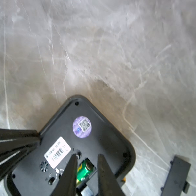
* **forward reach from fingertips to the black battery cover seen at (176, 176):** 0.023 m
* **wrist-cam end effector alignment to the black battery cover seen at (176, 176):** right: 0.115 m and down: 0.061 m
